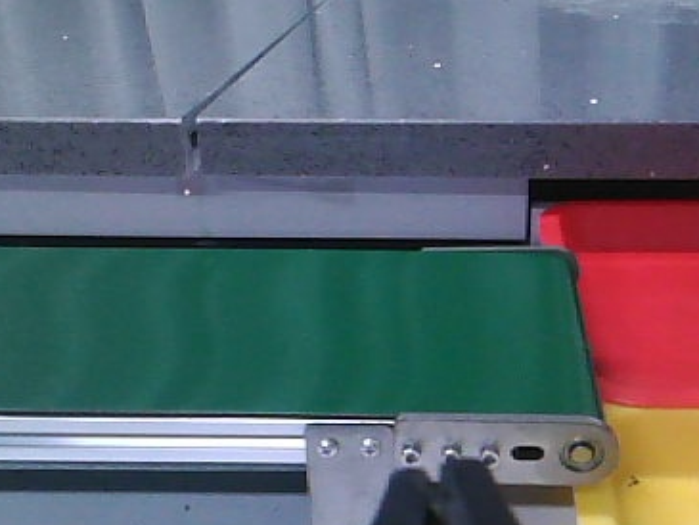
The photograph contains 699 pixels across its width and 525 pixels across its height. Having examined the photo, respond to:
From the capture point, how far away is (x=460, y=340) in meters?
0.39

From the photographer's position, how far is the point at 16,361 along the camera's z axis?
0.40 meters

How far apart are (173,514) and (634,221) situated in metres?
0.36

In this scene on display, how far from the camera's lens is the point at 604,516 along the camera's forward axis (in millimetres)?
343

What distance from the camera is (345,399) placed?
35.6 cm

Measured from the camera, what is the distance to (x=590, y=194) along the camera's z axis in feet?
2.03

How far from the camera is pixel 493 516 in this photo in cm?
9.6

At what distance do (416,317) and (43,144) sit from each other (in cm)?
34.2

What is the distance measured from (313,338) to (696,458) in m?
0.17

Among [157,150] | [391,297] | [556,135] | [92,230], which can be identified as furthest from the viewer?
[92,230]

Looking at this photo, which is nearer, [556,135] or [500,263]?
[500,263]

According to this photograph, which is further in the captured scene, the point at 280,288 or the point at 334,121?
the point at 334,121

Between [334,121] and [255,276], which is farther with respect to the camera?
[334,121]

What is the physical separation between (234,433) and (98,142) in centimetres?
34.3

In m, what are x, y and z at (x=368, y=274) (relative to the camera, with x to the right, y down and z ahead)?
(0.009, 0.006, 0.457)

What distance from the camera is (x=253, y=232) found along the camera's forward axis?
0.67 m

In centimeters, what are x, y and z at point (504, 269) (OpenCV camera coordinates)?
(7.6, 0.3, 45.5)

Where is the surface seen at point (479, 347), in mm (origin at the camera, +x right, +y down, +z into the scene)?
(54, 35, 387)

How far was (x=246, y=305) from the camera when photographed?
434 mm

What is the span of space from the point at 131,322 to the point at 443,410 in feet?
0.51

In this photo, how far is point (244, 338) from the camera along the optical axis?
40.5 cm

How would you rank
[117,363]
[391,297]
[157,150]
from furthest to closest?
[157,150], [391,297], [117,363]

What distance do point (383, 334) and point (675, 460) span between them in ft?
0.46
